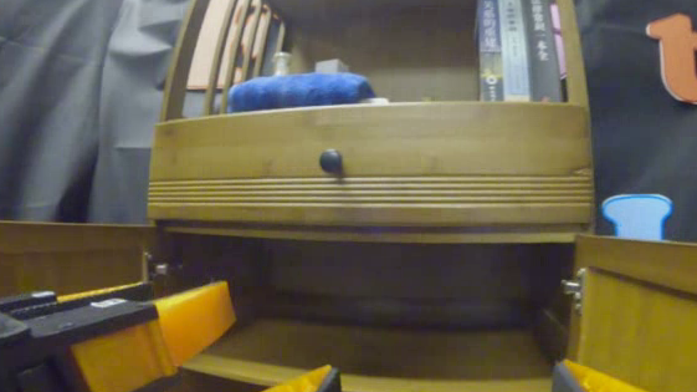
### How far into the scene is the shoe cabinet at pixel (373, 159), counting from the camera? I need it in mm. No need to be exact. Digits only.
429

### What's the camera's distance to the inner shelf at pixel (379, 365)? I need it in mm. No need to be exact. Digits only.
504

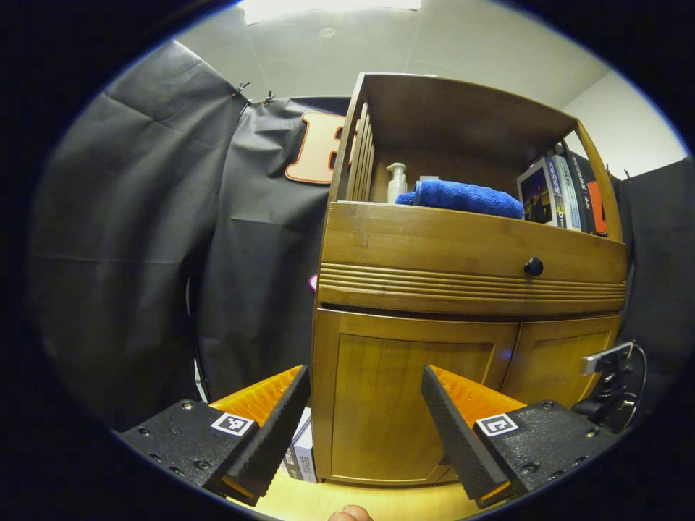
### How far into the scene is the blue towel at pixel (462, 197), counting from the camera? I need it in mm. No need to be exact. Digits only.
278

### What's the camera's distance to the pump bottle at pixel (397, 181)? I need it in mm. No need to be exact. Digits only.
504

